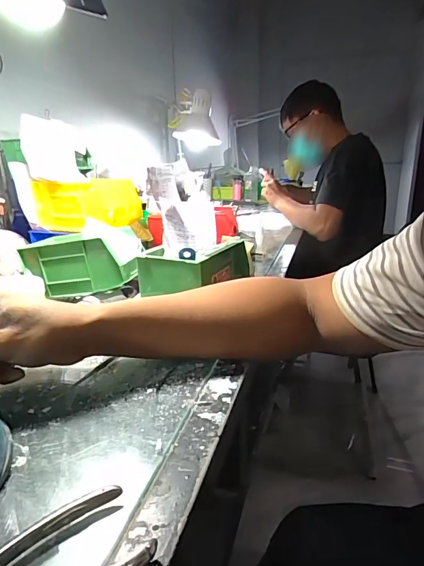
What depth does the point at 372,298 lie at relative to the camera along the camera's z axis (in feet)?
1.237

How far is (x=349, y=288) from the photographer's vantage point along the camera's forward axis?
0.403m

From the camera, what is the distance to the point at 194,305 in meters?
0.410

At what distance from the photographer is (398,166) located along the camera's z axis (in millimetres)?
2464

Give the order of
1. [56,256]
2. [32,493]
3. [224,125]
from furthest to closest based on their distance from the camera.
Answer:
[224,125] → [56,256] → [32,493]

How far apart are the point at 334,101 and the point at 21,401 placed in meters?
1.315

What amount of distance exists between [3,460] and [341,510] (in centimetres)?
45.2

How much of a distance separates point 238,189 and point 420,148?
1.338 meters

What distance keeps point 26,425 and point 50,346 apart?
2.66 inches

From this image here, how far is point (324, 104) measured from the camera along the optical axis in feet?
4.243

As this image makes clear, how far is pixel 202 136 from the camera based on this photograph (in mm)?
1255

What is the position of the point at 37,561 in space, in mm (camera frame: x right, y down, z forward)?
(-97, 155, 216)

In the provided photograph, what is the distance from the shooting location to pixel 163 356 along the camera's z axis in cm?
40.6

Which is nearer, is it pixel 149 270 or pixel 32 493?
pixel 32 493

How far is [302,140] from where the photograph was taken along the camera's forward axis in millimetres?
1288

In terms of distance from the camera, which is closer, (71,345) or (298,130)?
(71,345)

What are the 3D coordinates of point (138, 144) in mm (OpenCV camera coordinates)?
(-269, -510, 1433)

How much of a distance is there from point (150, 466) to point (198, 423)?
57 millimetres

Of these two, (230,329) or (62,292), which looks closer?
(230,329)

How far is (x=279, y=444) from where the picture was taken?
49.53 inches

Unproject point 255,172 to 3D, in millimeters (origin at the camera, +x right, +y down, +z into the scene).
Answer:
(201, -513, 1806)

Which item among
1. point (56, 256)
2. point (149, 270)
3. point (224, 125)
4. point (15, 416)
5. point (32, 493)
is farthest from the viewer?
point (224, 125)

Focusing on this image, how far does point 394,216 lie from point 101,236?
2.276 meters
